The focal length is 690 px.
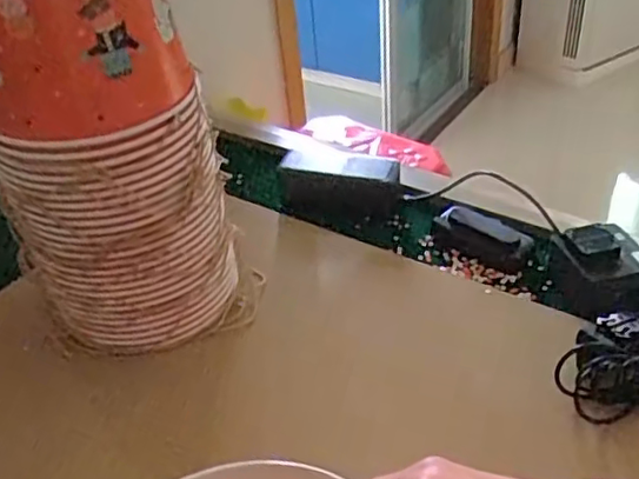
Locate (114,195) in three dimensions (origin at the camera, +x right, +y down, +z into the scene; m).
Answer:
(-0.148, -0.031, 0.522)

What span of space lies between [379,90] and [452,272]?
7.246 ft

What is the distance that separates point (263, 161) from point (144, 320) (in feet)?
0.804

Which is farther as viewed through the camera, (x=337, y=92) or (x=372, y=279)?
(x=337, y=92)

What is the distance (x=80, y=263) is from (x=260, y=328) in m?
0.166

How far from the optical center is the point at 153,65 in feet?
1.678

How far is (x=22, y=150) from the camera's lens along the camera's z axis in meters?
0.515

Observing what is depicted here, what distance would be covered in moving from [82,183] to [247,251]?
0.234 metres

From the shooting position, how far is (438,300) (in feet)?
2.141

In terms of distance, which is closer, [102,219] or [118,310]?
[102,219]

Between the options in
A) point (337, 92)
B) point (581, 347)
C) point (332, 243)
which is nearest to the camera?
point (581, 347)

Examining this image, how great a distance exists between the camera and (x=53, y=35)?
18.33 inches

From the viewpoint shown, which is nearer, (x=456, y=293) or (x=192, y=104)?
(x=192, y=104)

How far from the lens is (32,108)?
1.604ft

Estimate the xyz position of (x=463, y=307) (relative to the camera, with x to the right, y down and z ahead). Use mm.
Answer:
(135, 64, 641)

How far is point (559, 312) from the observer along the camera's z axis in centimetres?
61.0

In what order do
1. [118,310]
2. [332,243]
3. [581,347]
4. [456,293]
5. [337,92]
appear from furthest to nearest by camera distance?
1. [337,92]
2. [332,243]
3. [456,293]
4. [118,310]
5. [581,347]

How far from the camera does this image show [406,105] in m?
2.730

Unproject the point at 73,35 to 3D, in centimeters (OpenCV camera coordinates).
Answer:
(-15.7, -13.1, 46.7)

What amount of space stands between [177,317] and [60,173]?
16.4cm

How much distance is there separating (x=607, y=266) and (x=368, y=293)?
22.0 cm

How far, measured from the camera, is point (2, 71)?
47.8cm

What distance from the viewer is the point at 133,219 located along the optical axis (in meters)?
0.538
